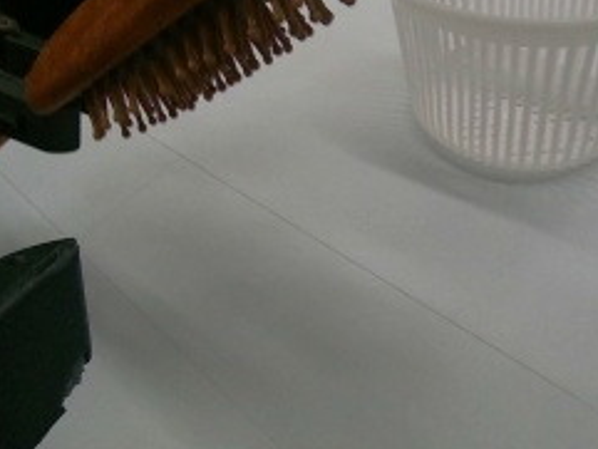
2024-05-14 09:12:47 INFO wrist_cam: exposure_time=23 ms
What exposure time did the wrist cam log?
The wrist cam logged an exposure time of 23 ms.
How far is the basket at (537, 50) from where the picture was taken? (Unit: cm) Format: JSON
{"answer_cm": 22.4}
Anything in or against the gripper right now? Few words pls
Touching a wooden brush, it seems
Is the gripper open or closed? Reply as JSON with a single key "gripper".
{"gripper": "open"}
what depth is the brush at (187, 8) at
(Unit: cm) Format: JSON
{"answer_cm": 12.9}
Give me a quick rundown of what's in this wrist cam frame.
A wooden brush with brown bristles is at the upper left, next to a dark gripper finger, and a second dark finger sits at the lower left. A white slatted plastic basket is at the upper right. Everything is over a plain pale surface with faint straight lines across it.
